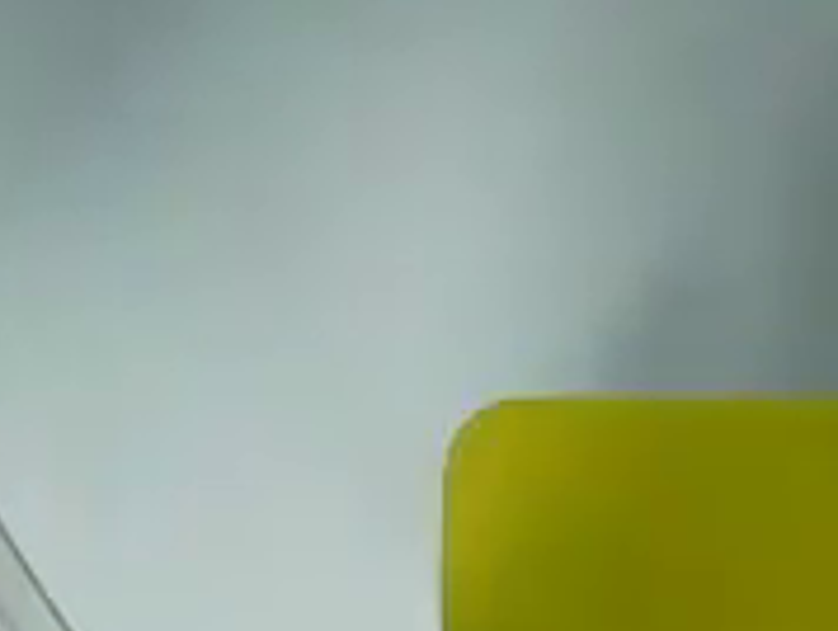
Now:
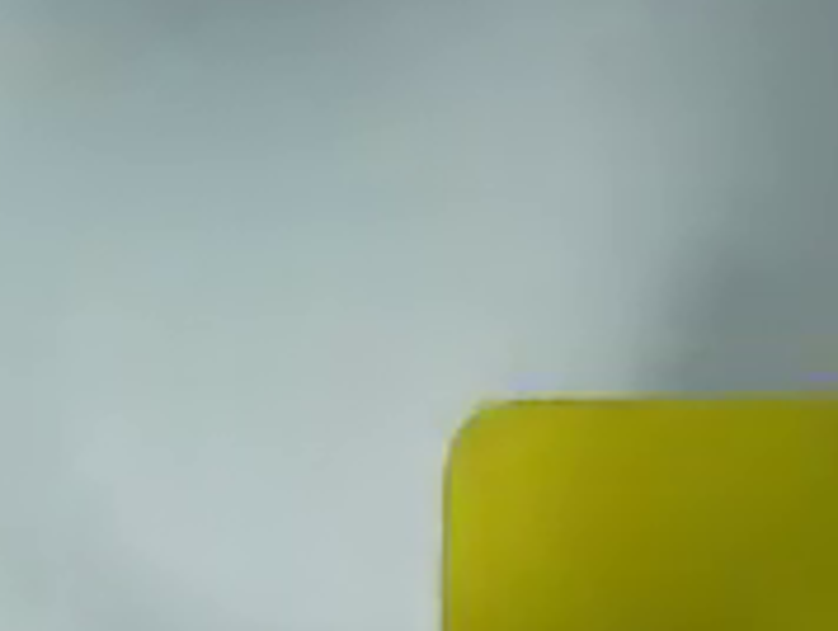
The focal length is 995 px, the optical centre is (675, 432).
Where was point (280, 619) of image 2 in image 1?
[525, 87]
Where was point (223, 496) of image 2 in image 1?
[429, 8]
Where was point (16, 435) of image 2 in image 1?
[183, 64]
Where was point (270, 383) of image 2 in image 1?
out of view
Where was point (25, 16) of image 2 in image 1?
out of view
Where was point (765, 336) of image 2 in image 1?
out of view
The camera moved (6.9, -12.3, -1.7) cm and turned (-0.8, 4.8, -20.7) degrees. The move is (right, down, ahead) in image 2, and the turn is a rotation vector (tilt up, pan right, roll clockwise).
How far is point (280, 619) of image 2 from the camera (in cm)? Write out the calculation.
Same point in image 1: (525, 87)
Lens distortion: too large to triangulate
Estimated depth ≈ 20.6 cm
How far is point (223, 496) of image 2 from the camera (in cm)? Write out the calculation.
Same point in image 1: (429, 8)
Lens distortion: too large to triangulate
Estimated depth ≈ 20.6 cm
